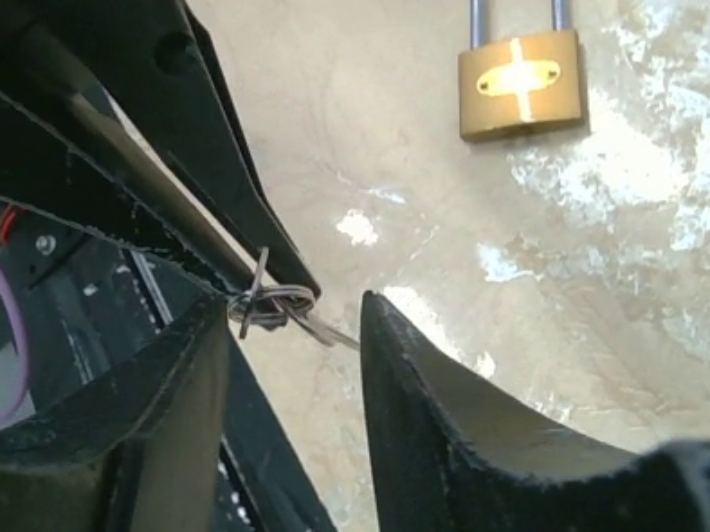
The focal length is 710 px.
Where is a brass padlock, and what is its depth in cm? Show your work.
Position in the image: (521, 80)
Edges: (470, 33), (569, 23)
Span in the image = sqrt((569 - 470)^2 + (33 - 23)^2) = 100 px
True span ≈ 4.8 cm
Distance = focal length * true span / span in the image = 710 * 4.8 / 100 = 34.1 cm
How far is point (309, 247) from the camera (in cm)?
39.1
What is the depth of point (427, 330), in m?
0.34
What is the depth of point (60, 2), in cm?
10.3
